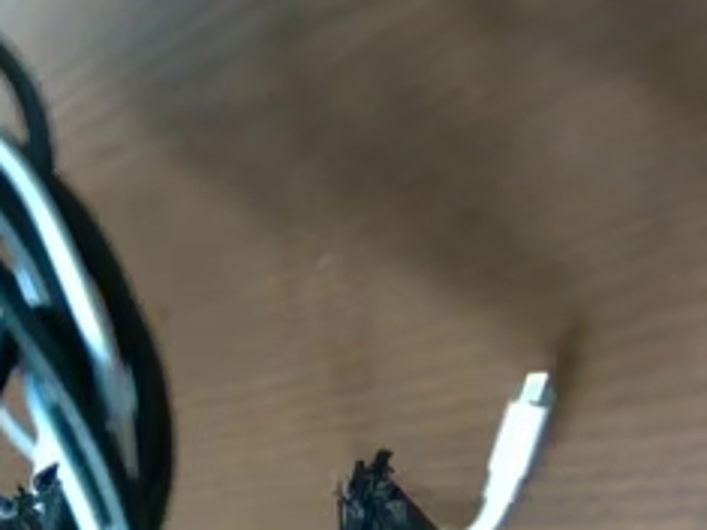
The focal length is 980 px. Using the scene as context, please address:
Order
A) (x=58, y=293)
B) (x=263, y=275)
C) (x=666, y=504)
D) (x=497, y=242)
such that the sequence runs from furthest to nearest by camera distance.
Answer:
(x=263, y=275) > (x=497, y=242) > (x=666, y=504) > (x=58, y=293)

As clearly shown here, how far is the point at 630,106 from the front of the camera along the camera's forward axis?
7.92 inches

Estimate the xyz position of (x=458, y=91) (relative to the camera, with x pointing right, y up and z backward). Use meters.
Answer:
(0.023, 0.040, -0.234)

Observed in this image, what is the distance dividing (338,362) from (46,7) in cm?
24.9

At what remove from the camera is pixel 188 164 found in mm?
315

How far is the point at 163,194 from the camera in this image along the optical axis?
32.4cm

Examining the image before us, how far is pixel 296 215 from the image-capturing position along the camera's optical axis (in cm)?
27.2

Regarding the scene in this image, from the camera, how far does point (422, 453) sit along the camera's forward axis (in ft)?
0.76

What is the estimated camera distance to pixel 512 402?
21.3cm

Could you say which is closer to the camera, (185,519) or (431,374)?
(431,374)

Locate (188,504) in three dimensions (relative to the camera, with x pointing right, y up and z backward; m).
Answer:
(-0.051, -0.073, -0.295)

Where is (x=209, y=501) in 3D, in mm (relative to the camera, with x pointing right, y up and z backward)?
(-43, -70, -288)

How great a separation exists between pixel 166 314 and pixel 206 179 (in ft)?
0.15

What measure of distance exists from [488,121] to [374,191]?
3.7 centimetres

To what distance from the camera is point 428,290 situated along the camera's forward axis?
234 millimetres

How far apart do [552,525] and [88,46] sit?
265 millimetres

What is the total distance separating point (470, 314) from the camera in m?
0.22

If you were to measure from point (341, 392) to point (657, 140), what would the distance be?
0.10 m

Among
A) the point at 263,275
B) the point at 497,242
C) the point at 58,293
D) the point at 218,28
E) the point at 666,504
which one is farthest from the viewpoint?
the point at 218,28

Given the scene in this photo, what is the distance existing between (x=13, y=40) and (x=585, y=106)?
31.5 cm

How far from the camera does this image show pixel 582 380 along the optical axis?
0.20 m

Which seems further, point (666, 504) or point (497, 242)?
point (497, 242)
